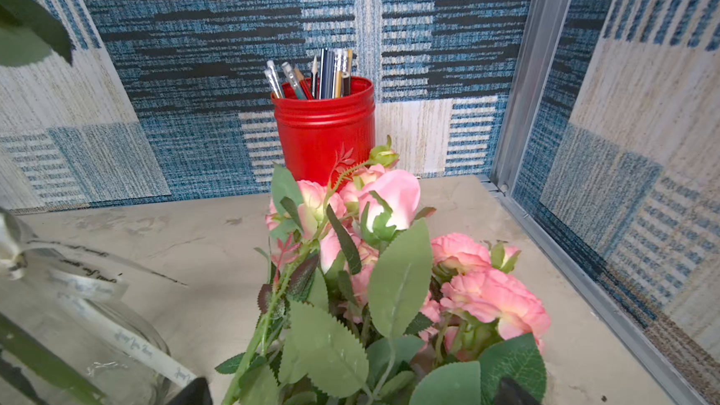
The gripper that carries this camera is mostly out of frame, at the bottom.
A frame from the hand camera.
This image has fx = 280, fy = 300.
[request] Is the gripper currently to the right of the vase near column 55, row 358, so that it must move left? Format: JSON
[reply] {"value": true}
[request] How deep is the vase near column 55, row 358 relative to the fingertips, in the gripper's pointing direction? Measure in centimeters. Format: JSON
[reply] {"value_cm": 4.7}
